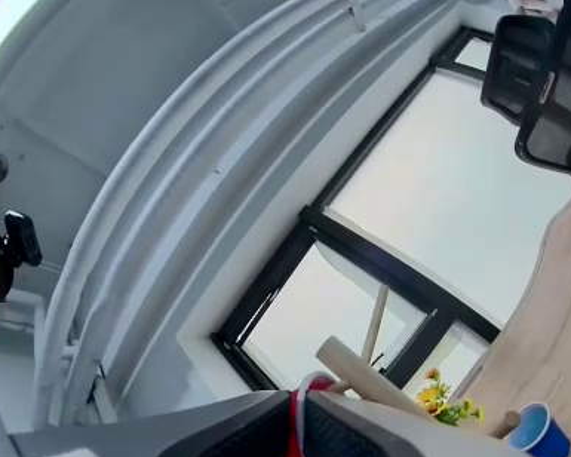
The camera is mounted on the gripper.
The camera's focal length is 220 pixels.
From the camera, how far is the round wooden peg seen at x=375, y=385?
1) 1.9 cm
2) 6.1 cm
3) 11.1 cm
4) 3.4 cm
3
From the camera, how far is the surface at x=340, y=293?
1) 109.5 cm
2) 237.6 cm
1
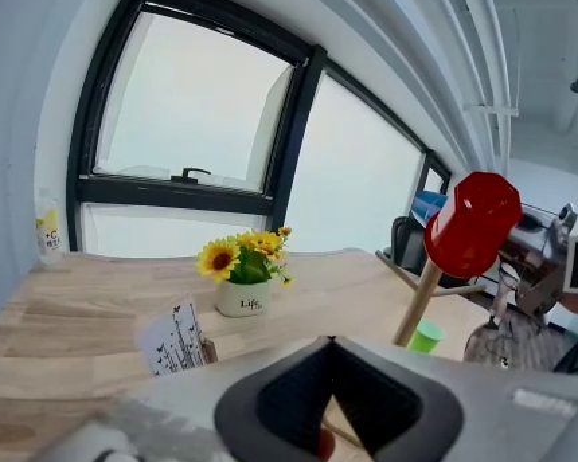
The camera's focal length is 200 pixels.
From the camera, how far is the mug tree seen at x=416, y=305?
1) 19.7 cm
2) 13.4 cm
1
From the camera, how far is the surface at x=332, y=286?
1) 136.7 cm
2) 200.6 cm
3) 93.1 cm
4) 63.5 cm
4
